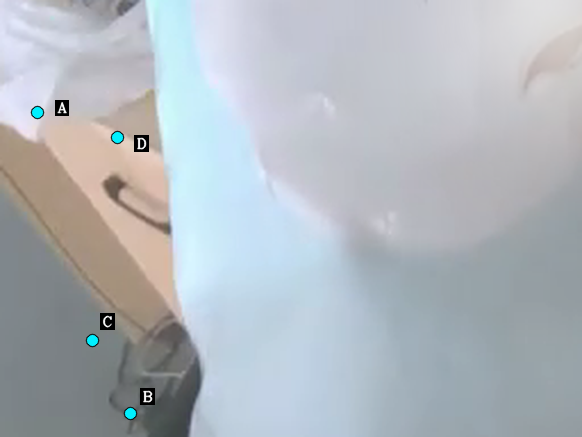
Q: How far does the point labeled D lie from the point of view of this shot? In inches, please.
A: 22.8 inches
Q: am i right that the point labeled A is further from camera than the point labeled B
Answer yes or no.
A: no
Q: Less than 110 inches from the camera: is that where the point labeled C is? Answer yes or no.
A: yes
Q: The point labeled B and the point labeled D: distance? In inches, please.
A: 47.7 inches
